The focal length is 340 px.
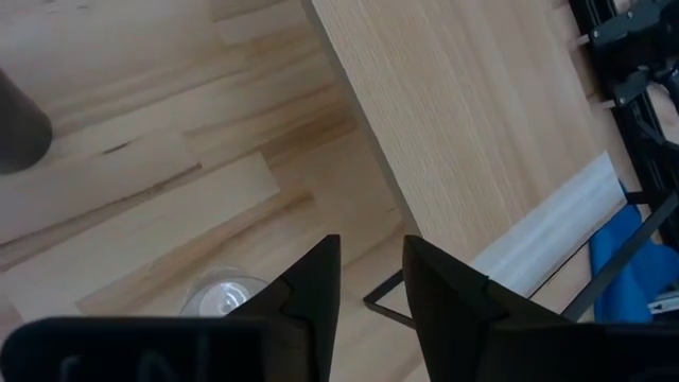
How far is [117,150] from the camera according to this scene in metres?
0.268

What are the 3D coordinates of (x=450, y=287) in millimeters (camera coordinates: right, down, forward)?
(22, 19, 70)

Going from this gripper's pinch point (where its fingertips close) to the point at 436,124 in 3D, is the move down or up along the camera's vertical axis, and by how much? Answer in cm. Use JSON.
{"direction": "up", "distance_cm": 6.2}

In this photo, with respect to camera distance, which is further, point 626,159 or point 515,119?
point 626,159

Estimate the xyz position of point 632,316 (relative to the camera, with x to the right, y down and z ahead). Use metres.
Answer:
(0.425, 0.178, 0.496)

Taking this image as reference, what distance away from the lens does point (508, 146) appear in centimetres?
23.6

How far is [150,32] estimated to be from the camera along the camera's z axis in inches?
11.18

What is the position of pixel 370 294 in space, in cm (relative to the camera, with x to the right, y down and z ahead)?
(2.9, 10.1, 34.8)

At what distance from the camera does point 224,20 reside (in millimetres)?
310

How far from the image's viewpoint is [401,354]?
0.359 m

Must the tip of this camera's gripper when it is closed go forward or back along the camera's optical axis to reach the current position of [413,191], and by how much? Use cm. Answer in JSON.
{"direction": "forward", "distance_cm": 8.9}

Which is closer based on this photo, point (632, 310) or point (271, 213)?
point (271, 213)

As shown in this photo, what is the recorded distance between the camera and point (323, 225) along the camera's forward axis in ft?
1.092

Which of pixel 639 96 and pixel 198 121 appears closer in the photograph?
pixel 198 121

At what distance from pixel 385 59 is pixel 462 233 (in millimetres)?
114

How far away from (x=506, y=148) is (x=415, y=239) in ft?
0.553

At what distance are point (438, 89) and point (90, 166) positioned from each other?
26.0 centimetres

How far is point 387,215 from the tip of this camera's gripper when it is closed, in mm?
257

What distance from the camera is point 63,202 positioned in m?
0.252

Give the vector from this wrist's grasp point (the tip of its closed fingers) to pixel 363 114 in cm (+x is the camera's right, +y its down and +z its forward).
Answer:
(0.2, -6.3, 8.0)

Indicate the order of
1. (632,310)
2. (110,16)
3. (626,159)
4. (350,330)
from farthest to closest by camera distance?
(626,159) > (632,310) > (350,330) > (110,16)

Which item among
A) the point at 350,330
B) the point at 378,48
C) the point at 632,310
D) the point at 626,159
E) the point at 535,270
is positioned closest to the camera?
the point at 378,48

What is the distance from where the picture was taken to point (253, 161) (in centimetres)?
31.1

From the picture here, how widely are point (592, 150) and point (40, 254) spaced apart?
16.84 inches

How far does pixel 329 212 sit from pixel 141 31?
22.4 cm

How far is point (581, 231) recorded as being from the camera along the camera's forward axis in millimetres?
260

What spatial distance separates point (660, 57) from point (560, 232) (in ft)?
1.458
